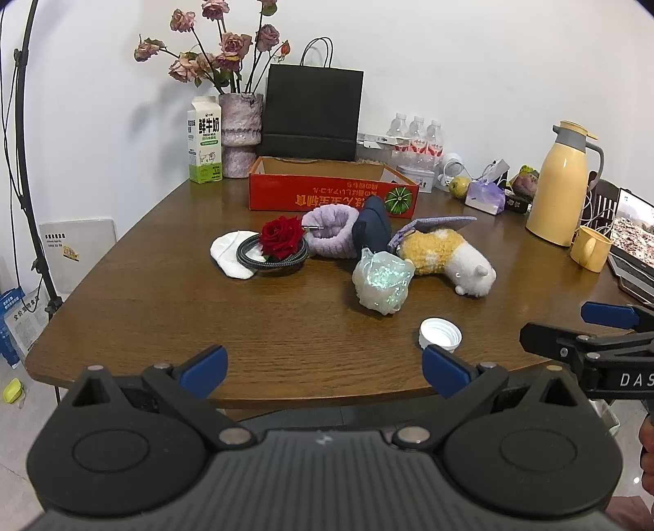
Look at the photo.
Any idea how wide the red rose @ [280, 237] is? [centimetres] For the red rose @ [280, 237], the width is 5.4 centimetres.
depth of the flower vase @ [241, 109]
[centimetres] From where the picture was taken, the flower vase @ [241, 109] is about 69.6 centimetres away.
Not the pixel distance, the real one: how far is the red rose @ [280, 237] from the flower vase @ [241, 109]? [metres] The segment joining the red rose @ [280, 237] and the flower vase @ [241, 109] has a length of 0.534 metres.
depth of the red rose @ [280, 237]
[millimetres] The depth of the red rose @ [280, 237] is 362 millimetres.
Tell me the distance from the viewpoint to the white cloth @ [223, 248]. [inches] In camera coordinates, the white cloth @ [223, 248] has a depth of 14.7 inches.
